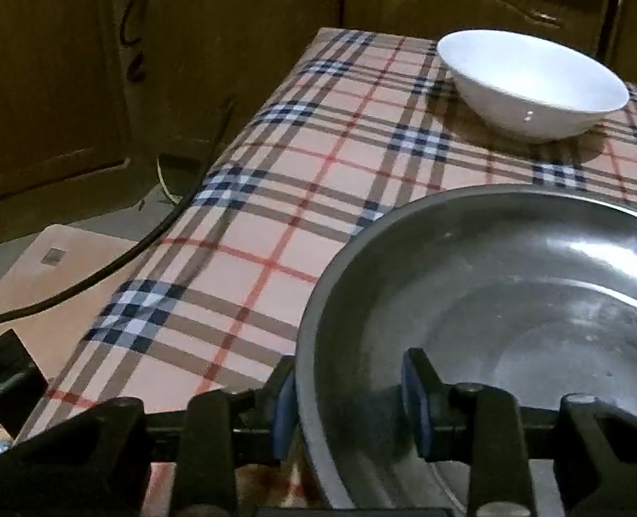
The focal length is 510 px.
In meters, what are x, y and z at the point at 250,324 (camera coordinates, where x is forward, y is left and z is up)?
(0.218, 0.030, -0.029)

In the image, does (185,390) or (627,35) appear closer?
(185,390)

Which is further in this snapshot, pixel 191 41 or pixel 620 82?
pixel 191 41

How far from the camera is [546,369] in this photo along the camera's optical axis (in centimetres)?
17.8

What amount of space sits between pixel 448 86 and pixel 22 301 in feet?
1.390

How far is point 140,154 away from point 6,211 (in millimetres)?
312

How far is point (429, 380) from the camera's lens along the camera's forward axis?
123 millimetres

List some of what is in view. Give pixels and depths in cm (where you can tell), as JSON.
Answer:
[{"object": "black plug", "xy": [0, 365], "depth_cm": 23.2}, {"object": "large steel basin", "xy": [563, 317], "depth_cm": 19.5}, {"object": "white bowl", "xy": [535, 86]}, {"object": "plaid table", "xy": [290, 208], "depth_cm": 27.8}]

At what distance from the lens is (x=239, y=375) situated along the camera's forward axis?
0.199 metres

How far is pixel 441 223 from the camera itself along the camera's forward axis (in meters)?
0.204

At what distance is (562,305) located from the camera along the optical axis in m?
0.199

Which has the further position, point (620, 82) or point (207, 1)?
point (207, 1)

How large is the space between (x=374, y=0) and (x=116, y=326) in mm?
623

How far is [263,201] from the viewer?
0.280 metres

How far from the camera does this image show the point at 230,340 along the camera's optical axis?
0.693 ft

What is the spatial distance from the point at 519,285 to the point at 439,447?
0.405 feet

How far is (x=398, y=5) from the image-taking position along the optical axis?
65.3cm

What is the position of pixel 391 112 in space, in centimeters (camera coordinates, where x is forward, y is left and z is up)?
(37.5, -5.5, 11.2)
